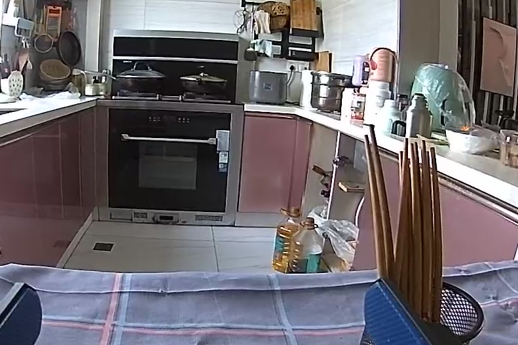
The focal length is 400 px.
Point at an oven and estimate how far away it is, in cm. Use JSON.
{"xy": [171, 156], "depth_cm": 246.2}
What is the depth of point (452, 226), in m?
0.858
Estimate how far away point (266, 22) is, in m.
2.746
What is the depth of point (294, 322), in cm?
37.1
